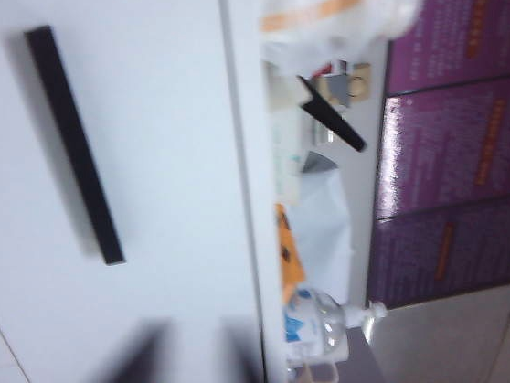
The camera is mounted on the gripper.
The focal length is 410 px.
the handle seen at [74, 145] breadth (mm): 13
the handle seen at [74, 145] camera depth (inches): 9.2
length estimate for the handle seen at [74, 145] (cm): 15.0
